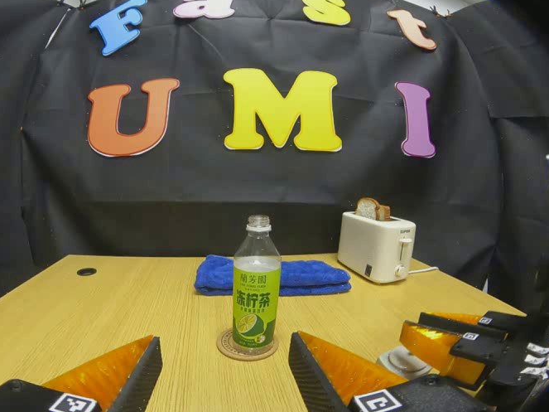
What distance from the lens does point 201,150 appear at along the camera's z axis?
2.154 ft

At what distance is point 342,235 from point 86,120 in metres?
0.83

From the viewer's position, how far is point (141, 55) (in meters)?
0.60

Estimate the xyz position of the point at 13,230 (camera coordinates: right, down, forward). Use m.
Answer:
(-0.756, 0.056, 0.492)

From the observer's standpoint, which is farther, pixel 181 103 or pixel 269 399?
pixel 181 103

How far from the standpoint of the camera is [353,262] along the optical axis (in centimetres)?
64.5

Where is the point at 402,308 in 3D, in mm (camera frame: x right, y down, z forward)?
(263, 214, 441)

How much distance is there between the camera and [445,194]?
31.70 inches

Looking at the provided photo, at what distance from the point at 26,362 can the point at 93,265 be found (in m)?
0.42

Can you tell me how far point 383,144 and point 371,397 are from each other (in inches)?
33.28

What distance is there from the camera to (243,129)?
0.67m

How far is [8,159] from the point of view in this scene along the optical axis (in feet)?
1.57

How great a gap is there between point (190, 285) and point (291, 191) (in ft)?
1.24

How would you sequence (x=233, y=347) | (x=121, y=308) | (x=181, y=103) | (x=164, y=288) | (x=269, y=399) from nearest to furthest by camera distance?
(x=269, y=399) → (x=233, y=347) → (x=121, y=308) → (x=164, y=288) → (x=181, y=103)

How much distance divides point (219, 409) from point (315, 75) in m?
0.88

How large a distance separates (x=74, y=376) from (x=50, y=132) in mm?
845

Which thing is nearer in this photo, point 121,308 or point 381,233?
point 121,308

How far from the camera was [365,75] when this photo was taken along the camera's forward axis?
774 mm

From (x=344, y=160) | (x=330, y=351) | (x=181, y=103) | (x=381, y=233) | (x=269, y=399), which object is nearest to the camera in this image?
(x=330, y=351)

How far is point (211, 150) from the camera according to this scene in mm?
662

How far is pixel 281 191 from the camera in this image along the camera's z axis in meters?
0.71

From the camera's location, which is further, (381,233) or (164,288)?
(381,233)

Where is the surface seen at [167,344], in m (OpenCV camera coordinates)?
(-0.138, 0.214, 0.292)
